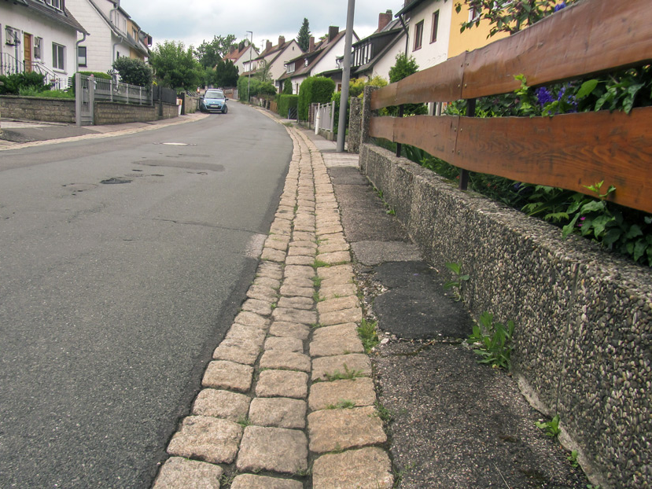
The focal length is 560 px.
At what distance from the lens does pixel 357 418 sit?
8.05ft

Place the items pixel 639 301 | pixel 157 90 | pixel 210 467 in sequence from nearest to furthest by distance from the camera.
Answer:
1. pixel 639 301
2. pixel 210 467
3. pixel 157 90

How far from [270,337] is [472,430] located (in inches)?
57.3

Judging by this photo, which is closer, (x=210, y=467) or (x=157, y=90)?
(x=210, y=467)

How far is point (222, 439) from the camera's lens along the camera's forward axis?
2.32 meters

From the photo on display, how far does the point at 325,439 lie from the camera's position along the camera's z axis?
7.69 ft

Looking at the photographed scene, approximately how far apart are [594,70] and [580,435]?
1.49 metres

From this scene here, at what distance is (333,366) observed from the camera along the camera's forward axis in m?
2.99

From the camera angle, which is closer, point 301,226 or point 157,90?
point 301,226

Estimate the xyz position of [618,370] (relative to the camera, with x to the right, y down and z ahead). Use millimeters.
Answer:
(921, 398, 1820)

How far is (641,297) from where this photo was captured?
5.73ft

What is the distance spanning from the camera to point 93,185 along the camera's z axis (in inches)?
300

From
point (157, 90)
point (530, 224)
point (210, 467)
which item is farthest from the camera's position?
point (157, 90)

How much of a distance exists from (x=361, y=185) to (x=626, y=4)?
659cm

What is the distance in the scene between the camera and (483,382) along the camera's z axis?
2.65 meters

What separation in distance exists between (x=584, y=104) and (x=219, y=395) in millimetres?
2190

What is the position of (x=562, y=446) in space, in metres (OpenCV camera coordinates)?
(0.89, 0.76, 2.17)

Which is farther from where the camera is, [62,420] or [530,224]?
[530,224]

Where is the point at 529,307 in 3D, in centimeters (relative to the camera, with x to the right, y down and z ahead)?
(90, 28, 253)

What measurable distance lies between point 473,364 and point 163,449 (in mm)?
1532

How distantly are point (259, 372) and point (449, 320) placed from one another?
1.16 metres

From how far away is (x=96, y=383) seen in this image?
2.60 m

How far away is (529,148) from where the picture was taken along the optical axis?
9.98 ft
